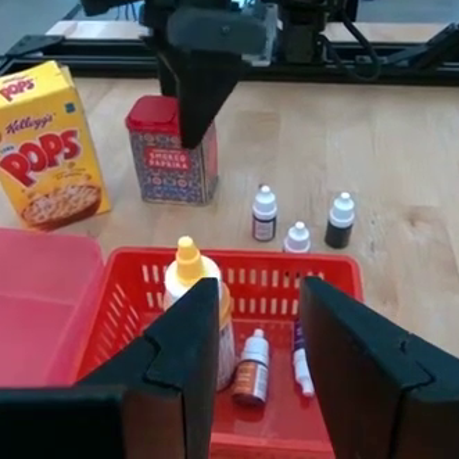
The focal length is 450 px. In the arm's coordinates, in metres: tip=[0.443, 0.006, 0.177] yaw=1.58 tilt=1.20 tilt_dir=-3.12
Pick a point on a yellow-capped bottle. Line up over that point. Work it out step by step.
Yellow-capped bottle: pixel (193, 266)
Where the gripper would land: below the picture
Offset right in the picture ≈ -0.022 m
Offset up in the picture ≈ 0.071 m
Picture right, in the arm's axes = (cos(yaw), sin(yaw)) = (cos(1.58), sin(1.58)) = (-0.009, 1.000)
Picture up, in the arm's axes = (-sin(yaw), cos(yaw)) = (-1.000, -0.009)
Move = offset right · picture right + offset up · picture up = -0.022 · (-0.009, 1.000) + 0.071 · (-1.000, -0.009) = (-0.071, -0.023) m
Goal = tip + move = (0.443, 0.006) + (-0.071, -0.023) = (0.372, -0.017) m
Distance to move = √((-0.071)² + (-0.023)²) = 0.075 m
Lined up already (within 0.02 m)? 0.075 ≥ 0.02, so no
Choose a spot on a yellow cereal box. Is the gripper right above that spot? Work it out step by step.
Yellow cereal box: pixel (27, 119)
Where the gripper would land: below the picture
Offset right in the picture ≈ -0.141 m
Offset up in the picture ≈ 0.204 m
Picture right, in the arm's axes = (cos(yaw), sin(yaw)) = (cos(1.58), sin(1.58)) = (-0.009, 1.000)
Picture up, in the arm's axes = (-sin(yaw), cos(yaw)) = (-1.000, -0.009)
Move = offset right · picture right + offset up · picture up = -0.141 · (-0.009, 1.000) + 0.204 · (-1.000, -0.009) = (-0.203, -0.143) m
Goal = tip + move = (0.443, 0.006) + (-0.203, -0.143) = (0.240, -0.137) m
Distance to move = √((-0.203)² + (-0.143)²) = 0.248 m
Lined up (within 0.02 m)? 0.248 ≥ 0.02, so no
